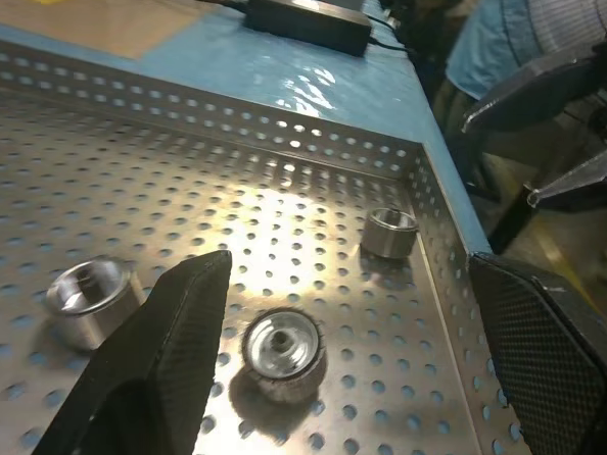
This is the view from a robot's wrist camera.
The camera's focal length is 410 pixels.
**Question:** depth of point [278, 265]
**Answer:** Approximately 23.8 centimetres

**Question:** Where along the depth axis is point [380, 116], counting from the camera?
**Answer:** Approximately 44.6 centimetres

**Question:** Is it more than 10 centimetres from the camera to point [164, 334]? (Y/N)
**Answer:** N

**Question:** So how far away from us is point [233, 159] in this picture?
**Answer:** Approximately 31.2 centimetres

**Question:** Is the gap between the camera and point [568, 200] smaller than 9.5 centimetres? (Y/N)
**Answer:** N

